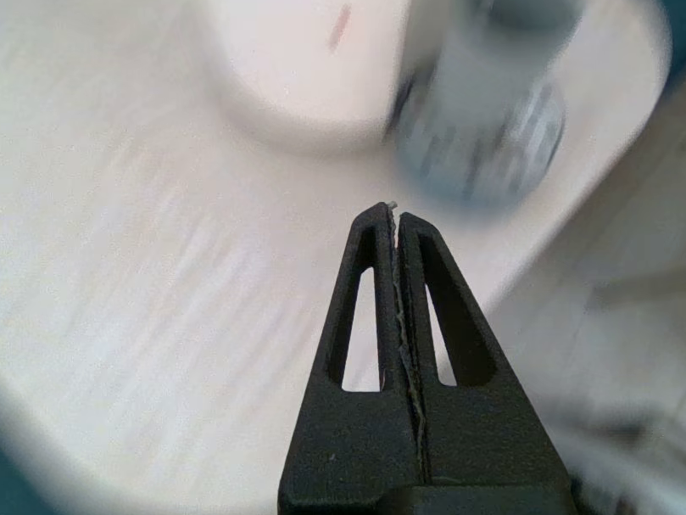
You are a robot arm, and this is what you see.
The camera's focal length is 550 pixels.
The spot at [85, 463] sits 37 centimeters from the camera.
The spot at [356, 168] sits 46 centimeters from the camera.
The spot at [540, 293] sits 120 centimeters from the camera.
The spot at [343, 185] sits 46 centimeters from the camera.
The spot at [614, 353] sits 116 centimeters from the camera.
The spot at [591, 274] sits 119 centimeters from the camera.
